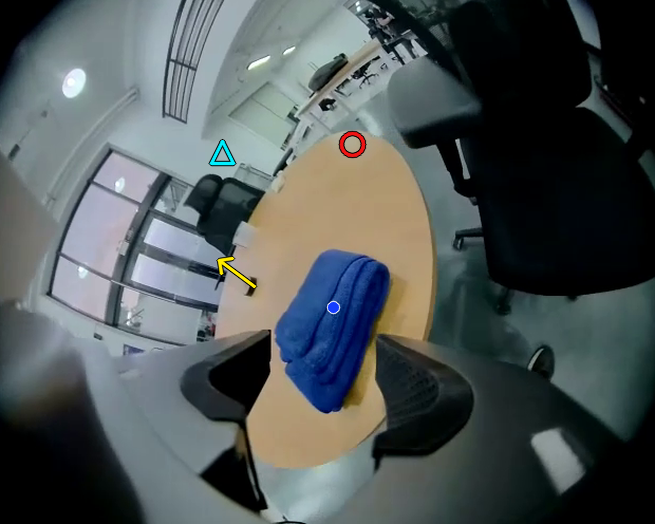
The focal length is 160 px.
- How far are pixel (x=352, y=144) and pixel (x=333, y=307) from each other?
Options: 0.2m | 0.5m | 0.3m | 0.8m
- 0.3m
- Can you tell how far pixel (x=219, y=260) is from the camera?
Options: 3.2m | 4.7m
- 3.2m
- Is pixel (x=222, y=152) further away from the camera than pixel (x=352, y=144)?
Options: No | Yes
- Yes
